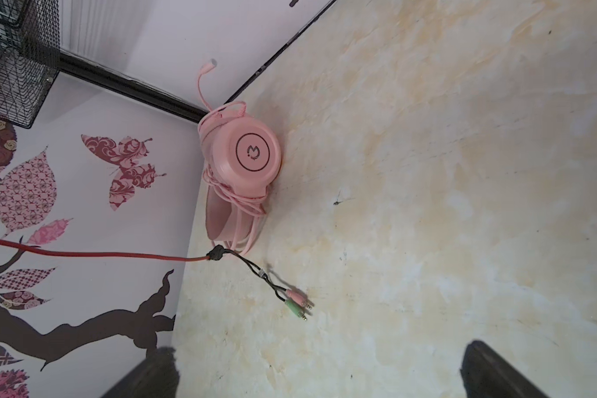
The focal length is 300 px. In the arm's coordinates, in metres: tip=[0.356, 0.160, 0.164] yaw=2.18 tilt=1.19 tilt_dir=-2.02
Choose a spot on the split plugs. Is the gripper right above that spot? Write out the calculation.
Split plugs: pixel (297, 301)
Spot straight below the gripper: (506, 353)
Offset right in the picture ≈ -0.216 m
Offset up in the picture ≈ 0.051 m
Picture right, in the arm's axes = (cos(yaw), sin(yaw)) = (cos(2.18), sin(2.18)) = (-0.572, 0.820)
Picture up, in the arm's axes = (-sin(yaw), cos(yaw)) = (-0.820, -0.572)
Move = offset right × picture right + offset up × picture up = -0.216 × (-0.572, 0.820) + 0.051 × (-0.820, -0.572) = (0.082, -0.206) m
Target = tip + move = (0.356, 0.160) + (0.082, -0.206) = (0.438, -0.046) m
Length of the move = √(0.082² + (-0.206)²) = 0.222 m
Lined up (within 0.02 m)? 0.222 ≥ 0.02, so no
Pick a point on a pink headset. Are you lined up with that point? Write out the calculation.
Pink headset: pixel (248, 152)
Spot straight below the gripper: (506, 353)
Offset right in the picture ≈ -0.245 m
Offset up in the picture ≈ 0.236 m
Picture right, in the arm's axes = (cos(yaw), sin(yaw)) = (cos(2.18), sin(2.18)) = (-0.572, 0.820)
Picture up, in the arm's axes = (-sin(yaw), cos(yaw)) = (-0.820, -0.572)
Move = offset right × picture right + offset up × picture up = -0.245 × (-0.572, 0.820) + 0.236 × (-0.820, -0.572) = (-0.053, -0.336) m
Target = tip + move = (0.356, 0.160) + (-0.053, -0.336) = (0.303, -0.176) m
Length of the move = √((-0.053)² + (-0.336)²) = 0.340 m
Lined up (within 0.02 m)? 0.340 ≥ 0.02, so no
